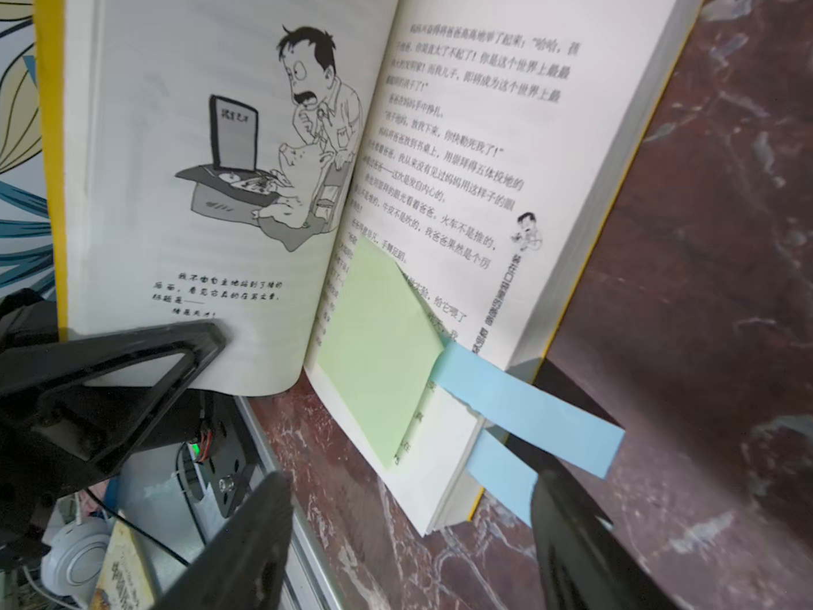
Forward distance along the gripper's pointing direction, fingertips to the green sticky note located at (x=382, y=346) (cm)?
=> 9.0
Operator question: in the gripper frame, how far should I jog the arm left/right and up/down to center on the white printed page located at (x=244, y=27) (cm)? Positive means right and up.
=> [-6.0, 9.8]
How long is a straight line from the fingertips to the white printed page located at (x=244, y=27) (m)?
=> 0.150
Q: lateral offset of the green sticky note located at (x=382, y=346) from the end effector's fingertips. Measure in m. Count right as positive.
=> -0.015
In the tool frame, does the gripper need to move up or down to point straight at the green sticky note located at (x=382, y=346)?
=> down
